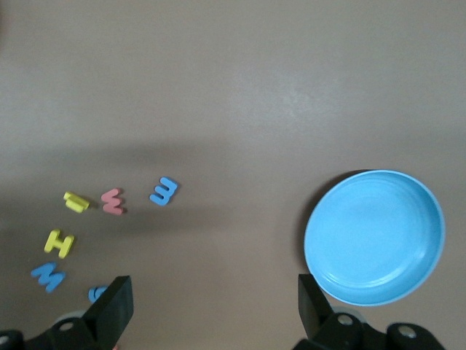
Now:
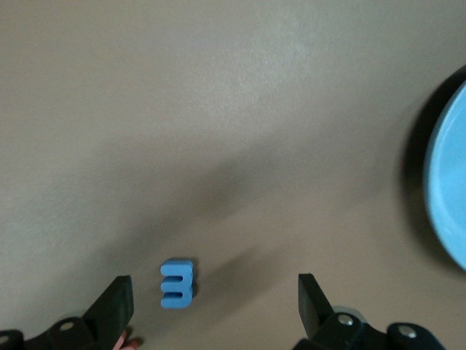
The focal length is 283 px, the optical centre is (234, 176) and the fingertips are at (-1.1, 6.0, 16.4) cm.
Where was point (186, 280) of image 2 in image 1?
[170, 192]
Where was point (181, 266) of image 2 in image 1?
[172, 183]
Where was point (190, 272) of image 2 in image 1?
[174, 188]
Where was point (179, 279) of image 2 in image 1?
[167, 189]
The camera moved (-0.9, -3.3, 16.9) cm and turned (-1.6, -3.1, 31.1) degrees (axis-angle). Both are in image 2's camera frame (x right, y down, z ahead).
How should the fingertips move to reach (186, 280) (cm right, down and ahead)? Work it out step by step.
Match in image 1: (170, 192)
Lens distortion: small
Without the rotation = (170, 192) rotated by (1.6, 3.1, -31.1) degrees = (200, 211)
Parallax in y = 211 - 280 = -69 px
Pixels from centre = 211 - 176 = 35 px
Depth = (focal length * move down - pixels from centre * move ahead) / parallax = (283 * (-3.3) - 35 * 16.9) / (-69) = (-933.9 - 591.5) / (-69) = -1525.4 / (-69) = 22.1 cm
Right of the camera = (x - centre x) * depth / focal length = (186 - 234) * 22.1 / 283 = -3.7 cm
Down from the camera = (y - centre y) * depth / focal length = (280 - 176) * 22.1 / 283 = 8.1 cm
Offset = (right, down, depth) - fingertips = (-3.7, 8.1, 22.1) - (-1.1, 6.0, 16.4) = (-2.6, 2.1, 5.7) cm
If I closed now, would that point be between the fingertips? no
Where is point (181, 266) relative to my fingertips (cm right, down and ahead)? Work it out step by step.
Match in image 1: (172, 183)
Lens distortion: small
Without the rotation = (172, 183) rotated by (1.6, 3.1, -31.1) degrees = (198, 202)
Parallax in y = 202 - 266 = -64 px
Pixels from centre = 202 - 176 = 26 px
Depth = (focal length * move down - pixels from centre * move ahead) / parallax = (283 * (-3.3) - 26 * 16.9) / (-64) = (-933.9 - 439.4) / (-64) = -1373.3 / (-64) = 21.5 cm
Right of the camera = (x - centre x) * depth / focal length = (181 - 234) * 21.5 / 283 = -4.0 cm
Down from the camera = (y - centre y) * depth / focal length = (266 - 176) * 21.5 / 283 = 6.8 cm
Offset = (right, down, depth) - fingertips = (-4.0, 6.8, 21.5) - (-1.1, 6.0, 16.4) = (-2.9, 0.8, 5.1) cm
If I closed now, would that point be between the fingertips? no
